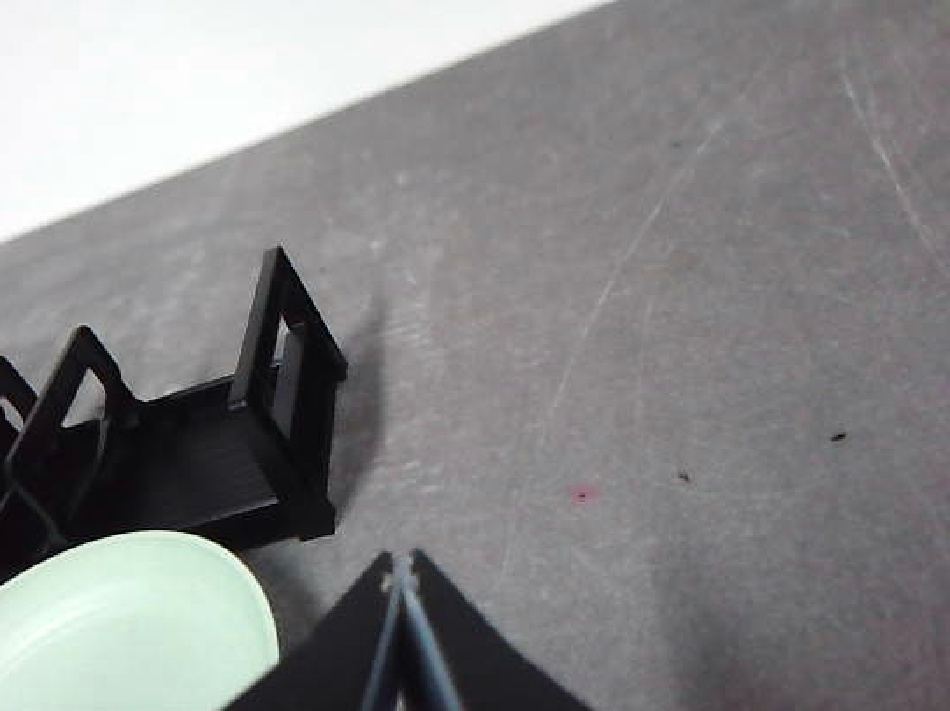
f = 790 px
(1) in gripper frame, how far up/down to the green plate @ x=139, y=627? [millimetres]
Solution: 129 down
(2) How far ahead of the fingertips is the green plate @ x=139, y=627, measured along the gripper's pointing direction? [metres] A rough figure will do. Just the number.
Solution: 0.16
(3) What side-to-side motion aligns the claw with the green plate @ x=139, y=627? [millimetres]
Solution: 109 to the left
